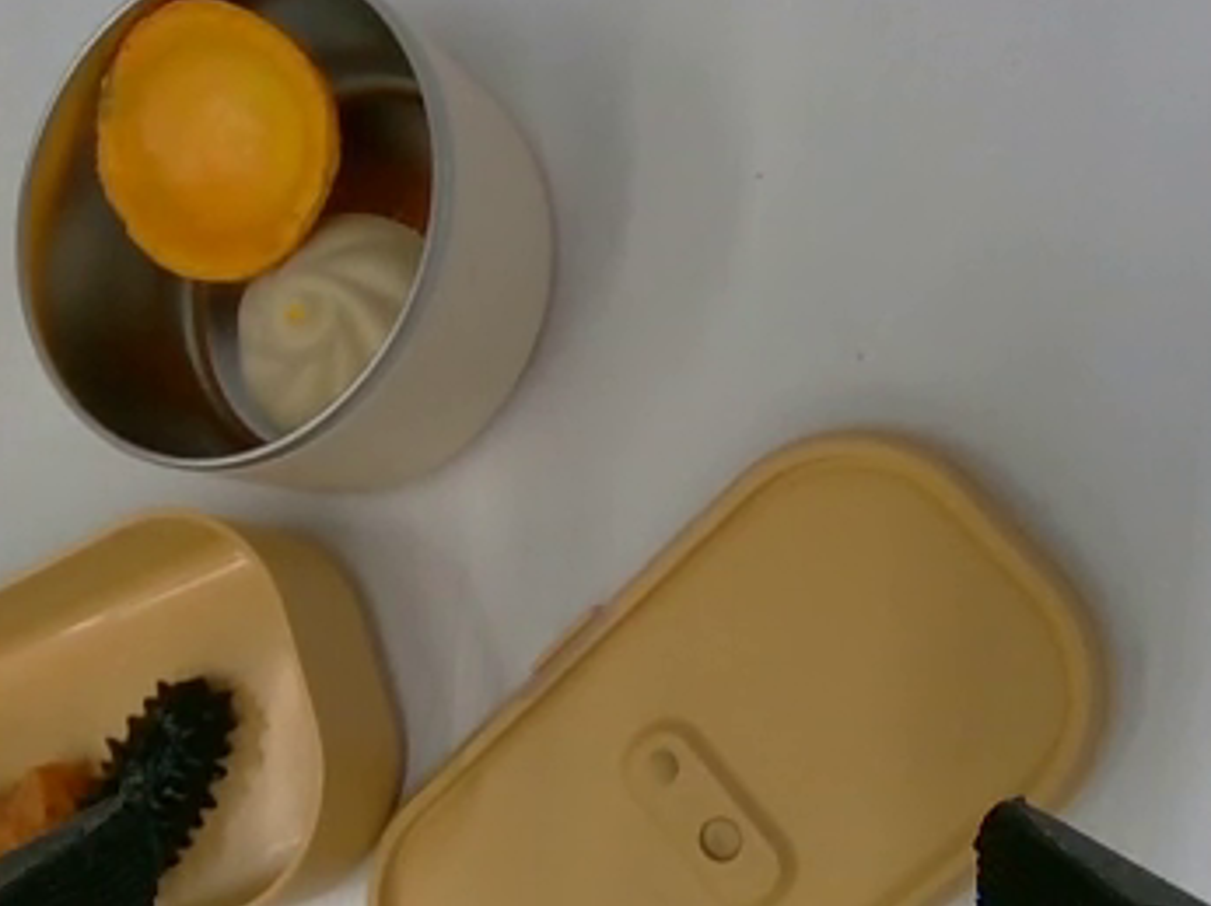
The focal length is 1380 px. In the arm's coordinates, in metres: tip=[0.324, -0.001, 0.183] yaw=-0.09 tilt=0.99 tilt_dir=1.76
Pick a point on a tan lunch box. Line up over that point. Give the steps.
Tan lunch box: at (71, 704)
Going straight down, the gripper lands at: (851, 777)
Gap right in the picture ≈ -0.221 m
Gap up in the picture ≈ 0.015 m
Picture right, in the arm's axes = (cos(yaw), sin(yaw)) = (cos(-0.09), sin(-0.09)) = (0.996, -0.090)
Picture up, in the arm's axes = (-sin(yaw), cos(yaw)) = (0.090, 0.996)
Move = gap right · picture right + gap up · picture up = -0.221 · (0.996, -0.090) + 0.015 · (0.090, 0.996) = (-0.219, 0.035) m
Target = tip + move = (0.324, -0.001) + (-0.219, 0.035) = (0.105, 0.034) m
Length of the move = √((-0.219)² + 0.035²) = 0.222 m
Already lined up (within 0.02 m)? 0.222 ≥ 0.02, so no
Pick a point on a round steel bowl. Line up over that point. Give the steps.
Round steel bowl: at (470, 246)
Going straight down, the gripper lands at: (851, 777)
Gap right in the picture ≈ -0.071 m
Gap up in the picture ≈ 0.111 m
Picture right, in the arm's axes = (cos(yaw), sin(yaw)) = (cos(-0.09), sin(-0.09)) = (0.996, -0.090)
Picture up, in the arm's axes = (-sin(yaw), cos(yaw)) = (0.090, 0.996)
Move = gap right · picture right + gap up · picture up = -0.071 · (0.996, -0.090) + 0.111 · (0.090, 0.996) = (-0.061, 0.117) m
Target = tip + move = (0.324, -0.001) + (-0.061, 0.117) = (0.263, 0.116) m
Length of the move = √((-0.061)² + 0.117²) = 0.132 m
Already lined up (within 0.02 m)? 0.132 ≥ 0.02, so no
